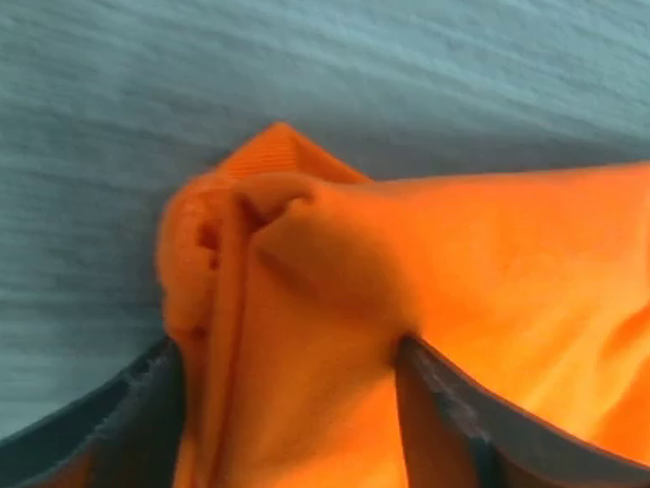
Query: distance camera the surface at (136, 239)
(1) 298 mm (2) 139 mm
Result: 2
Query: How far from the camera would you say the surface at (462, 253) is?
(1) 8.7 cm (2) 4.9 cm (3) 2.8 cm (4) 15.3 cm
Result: 4
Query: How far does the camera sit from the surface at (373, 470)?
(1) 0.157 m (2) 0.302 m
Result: 1
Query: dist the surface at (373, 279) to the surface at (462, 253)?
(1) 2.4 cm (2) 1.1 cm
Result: 1
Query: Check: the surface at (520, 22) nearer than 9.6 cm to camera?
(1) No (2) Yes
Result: 1
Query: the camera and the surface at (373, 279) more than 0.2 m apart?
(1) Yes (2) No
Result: 2
